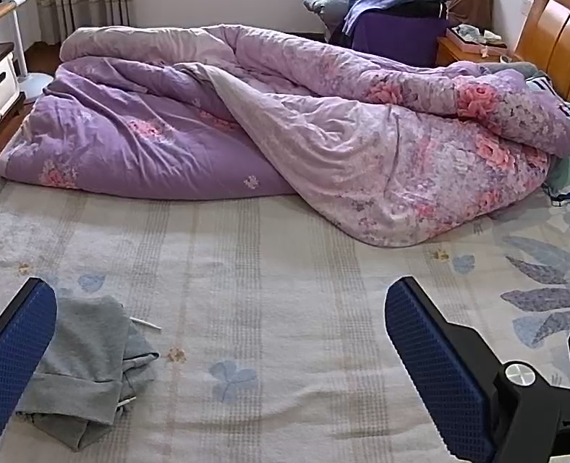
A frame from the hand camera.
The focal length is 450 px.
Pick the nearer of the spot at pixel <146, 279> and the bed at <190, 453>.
bed at <190, 453>
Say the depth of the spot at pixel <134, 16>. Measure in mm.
2882
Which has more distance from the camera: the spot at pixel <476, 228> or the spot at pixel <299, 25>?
spot at pixel <299, 25>
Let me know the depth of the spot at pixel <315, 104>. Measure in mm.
1167
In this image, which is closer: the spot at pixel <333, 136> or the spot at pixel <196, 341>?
spot at pixel <196, 341>
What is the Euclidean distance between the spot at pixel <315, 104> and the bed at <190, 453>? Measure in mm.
907
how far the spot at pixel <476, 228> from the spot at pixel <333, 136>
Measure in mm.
448
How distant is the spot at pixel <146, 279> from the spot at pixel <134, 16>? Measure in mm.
2743
